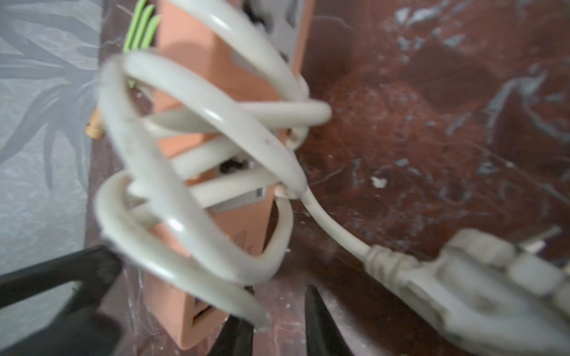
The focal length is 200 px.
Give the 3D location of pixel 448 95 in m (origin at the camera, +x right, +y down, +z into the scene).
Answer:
(0.071, -0.032, 0.083)

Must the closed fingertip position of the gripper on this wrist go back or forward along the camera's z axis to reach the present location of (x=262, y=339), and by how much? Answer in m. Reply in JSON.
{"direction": "forward", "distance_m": 0.039}

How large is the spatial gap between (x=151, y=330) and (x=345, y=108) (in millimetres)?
285

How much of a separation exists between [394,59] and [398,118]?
26 mm

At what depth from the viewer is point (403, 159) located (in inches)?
3.58

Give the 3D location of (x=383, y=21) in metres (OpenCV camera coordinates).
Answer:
(0.051, -0.072, 0.097)

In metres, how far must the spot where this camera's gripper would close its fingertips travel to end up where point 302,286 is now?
0.028

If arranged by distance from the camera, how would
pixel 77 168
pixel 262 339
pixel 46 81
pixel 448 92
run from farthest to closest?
pixel 77 168
pixel 46 81
pixel 262 339
pixel 448 92

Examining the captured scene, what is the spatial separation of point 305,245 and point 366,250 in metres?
0.035

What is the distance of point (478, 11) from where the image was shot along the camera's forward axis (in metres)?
0.078

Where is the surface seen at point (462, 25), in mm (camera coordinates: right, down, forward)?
(75, -58, 81)

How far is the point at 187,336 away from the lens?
90 mm

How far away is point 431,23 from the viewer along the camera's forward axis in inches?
3.41

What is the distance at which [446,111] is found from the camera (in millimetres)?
83

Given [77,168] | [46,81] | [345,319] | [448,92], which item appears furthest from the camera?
[77,168]

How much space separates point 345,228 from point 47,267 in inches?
5.13

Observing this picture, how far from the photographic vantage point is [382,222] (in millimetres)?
95

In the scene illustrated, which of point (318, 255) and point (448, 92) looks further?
point (318, 255)

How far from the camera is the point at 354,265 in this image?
10.2cm

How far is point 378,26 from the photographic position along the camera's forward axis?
9.8 centimetres

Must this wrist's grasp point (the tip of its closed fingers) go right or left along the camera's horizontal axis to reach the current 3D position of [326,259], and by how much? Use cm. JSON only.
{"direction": "right", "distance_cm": 2.6}

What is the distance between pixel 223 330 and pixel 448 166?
104 mm

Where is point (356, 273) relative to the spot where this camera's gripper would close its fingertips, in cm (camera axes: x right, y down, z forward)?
(3.9, -0.6, 0.6)

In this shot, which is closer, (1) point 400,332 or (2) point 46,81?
(1) point 400,332

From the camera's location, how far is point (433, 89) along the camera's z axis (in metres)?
0.086

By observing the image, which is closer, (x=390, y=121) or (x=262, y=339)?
(x=390, y=121)
